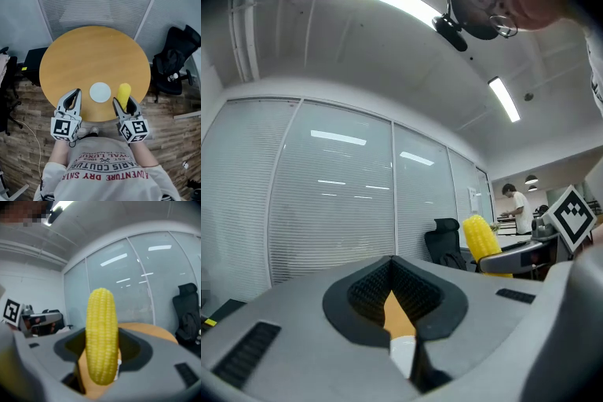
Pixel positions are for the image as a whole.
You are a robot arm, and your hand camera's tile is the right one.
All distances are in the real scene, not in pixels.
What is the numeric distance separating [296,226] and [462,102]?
357.1 cm

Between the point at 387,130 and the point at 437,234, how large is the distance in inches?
52.89

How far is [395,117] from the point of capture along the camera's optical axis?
1416 millimetres

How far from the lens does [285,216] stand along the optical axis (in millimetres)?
638

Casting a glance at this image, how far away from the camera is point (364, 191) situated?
3.343ft

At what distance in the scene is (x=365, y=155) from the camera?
1083mm

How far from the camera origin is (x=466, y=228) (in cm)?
19.6

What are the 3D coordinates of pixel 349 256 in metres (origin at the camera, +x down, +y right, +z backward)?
(0.453, -0.422, -0.851)

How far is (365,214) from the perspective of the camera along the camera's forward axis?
3.245 feet

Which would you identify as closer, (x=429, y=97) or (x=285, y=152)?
(x=285, y=152)

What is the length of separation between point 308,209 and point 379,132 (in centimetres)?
108.6

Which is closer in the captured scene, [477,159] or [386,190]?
[386,190]

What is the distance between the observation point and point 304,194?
741 mm

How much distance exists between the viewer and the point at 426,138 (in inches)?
65.84

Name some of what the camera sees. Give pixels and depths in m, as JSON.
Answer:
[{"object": "cob", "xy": [480, 240], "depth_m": 0.173}]

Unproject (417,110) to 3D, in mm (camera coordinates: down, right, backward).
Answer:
(-1566, 307, -1753)

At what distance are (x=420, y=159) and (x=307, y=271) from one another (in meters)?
1.656

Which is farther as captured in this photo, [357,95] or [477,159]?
[477,159]
